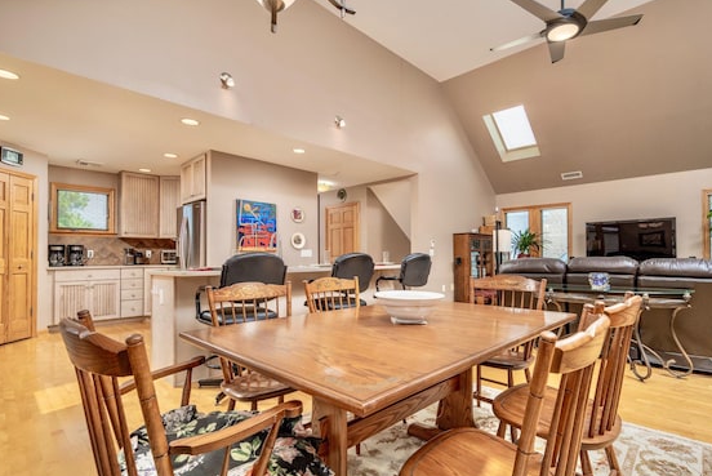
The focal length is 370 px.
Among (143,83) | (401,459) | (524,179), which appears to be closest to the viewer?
(401,459)

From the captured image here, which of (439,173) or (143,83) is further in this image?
(439,173)

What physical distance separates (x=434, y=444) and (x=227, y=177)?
4146mm

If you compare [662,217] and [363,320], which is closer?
[363,320]

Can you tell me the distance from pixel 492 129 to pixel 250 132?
4.70 m

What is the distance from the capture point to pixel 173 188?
6299mm

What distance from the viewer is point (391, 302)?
1623 millimetres

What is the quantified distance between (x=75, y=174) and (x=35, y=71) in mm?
3889

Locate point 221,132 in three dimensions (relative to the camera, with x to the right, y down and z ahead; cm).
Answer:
(-132, -104, 378)

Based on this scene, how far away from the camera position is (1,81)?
2.87 meters

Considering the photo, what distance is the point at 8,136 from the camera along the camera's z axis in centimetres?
430

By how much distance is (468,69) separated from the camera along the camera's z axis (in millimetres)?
5610

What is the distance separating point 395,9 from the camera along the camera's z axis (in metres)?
4.21

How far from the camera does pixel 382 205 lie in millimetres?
7254

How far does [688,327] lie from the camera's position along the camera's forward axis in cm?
304

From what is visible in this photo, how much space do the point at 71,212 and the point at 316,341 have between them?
6221mm

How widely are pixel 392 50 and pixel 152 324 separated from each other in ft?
14.5

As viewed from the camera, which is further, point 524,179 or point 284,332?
point 524,179

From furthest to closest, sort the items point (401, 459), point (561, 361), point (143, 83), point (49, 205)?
1. point (49, 205)
2. point (143, 83)
3. point (401, 459)
4. point (561, 361)

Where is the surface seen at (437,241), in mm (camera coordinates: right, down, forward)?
(1350, 69, 5972)

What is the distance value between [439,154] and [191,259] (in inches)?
159

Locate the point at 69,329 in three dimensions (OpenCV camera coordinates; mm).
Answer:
(-579, 187, 779)

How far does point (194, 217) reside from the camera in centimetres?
454
